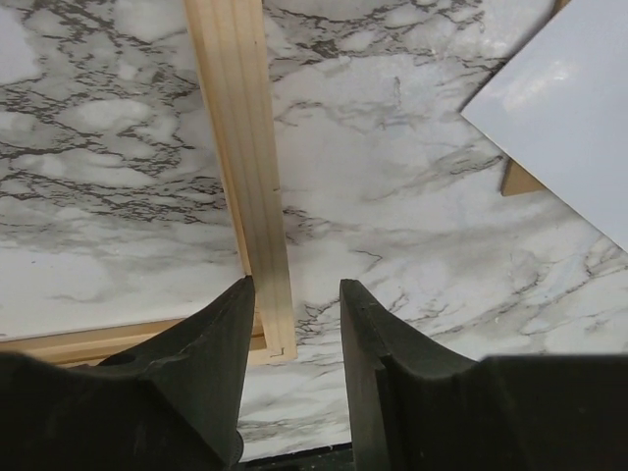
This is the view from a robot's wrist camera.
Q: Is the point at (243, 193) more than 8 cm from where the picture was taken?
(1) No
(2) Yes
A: 2
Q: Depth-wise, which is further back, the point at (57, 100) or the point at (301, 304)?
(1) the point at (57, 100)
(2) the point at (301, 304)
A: 2
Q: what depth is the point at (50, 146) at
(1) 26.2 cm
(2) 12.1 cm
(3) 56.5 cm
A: 2
